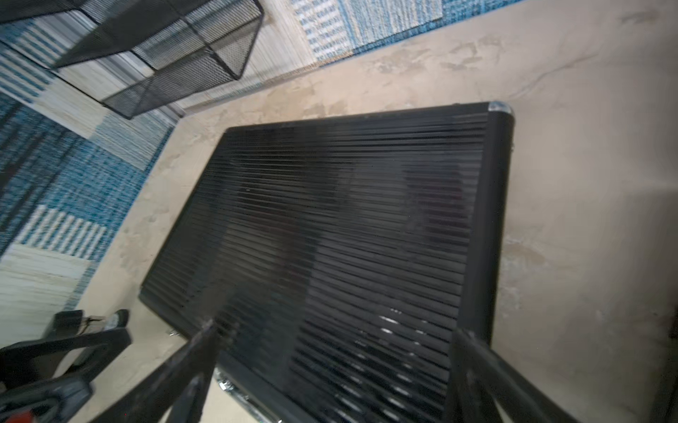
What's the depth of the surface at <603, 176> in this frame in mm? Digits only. 162
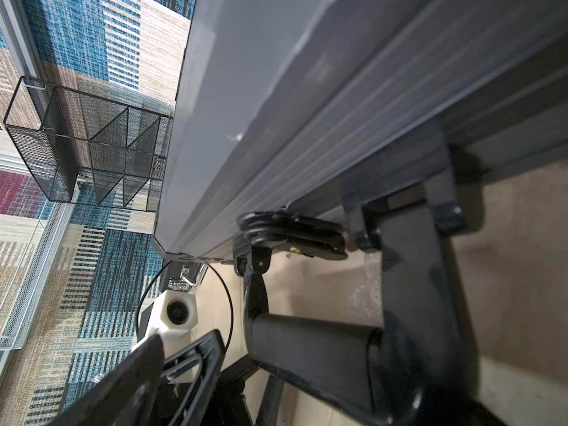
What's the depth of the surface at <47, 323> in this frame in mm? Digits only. 667
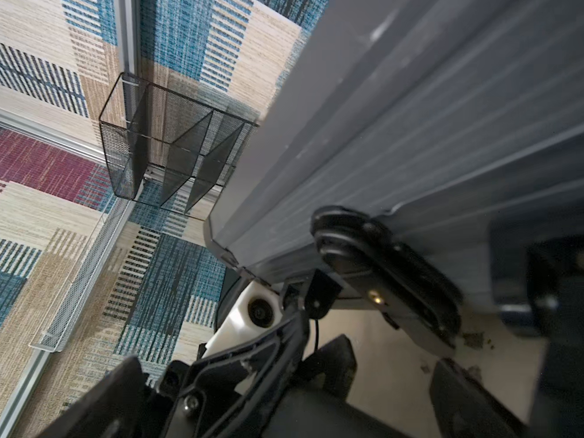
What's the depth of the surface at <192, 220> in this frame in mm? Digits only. 975
